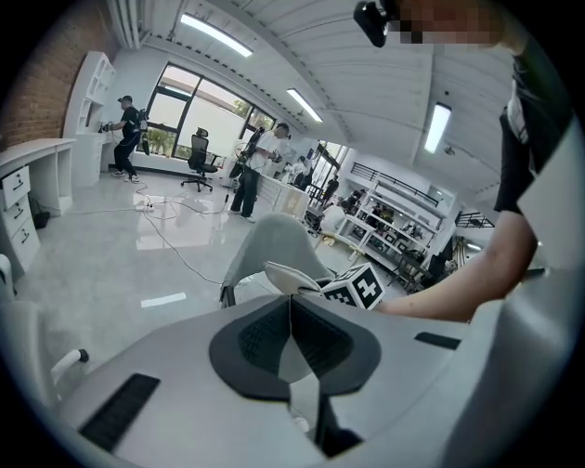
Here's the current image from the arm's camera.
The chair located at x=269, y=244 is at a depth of 57.7 cm.
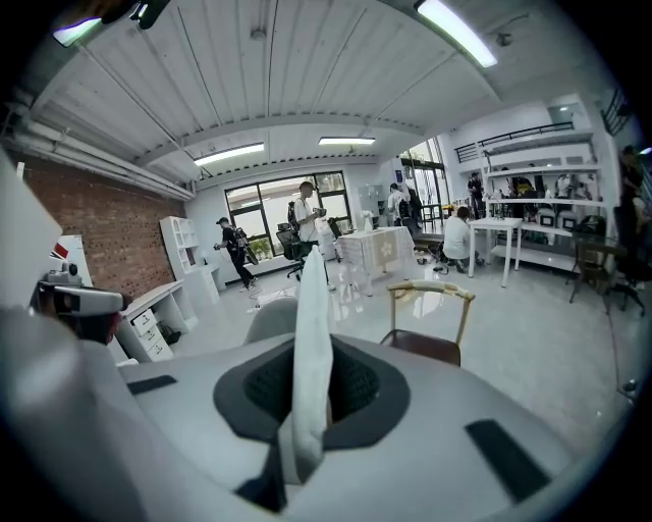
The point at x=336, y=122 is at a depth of 204.8 cm.
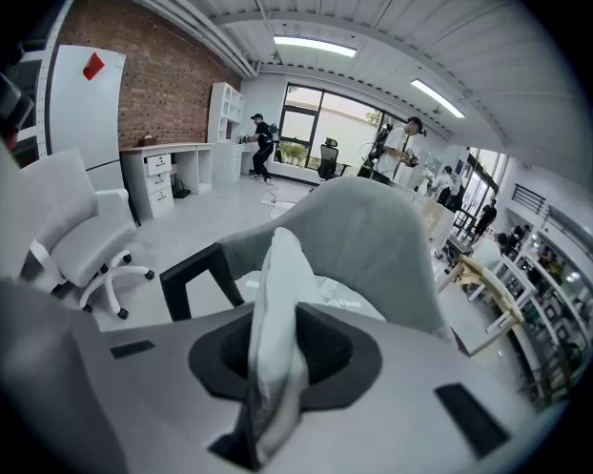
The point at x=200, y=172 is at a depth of 192.9 cm.
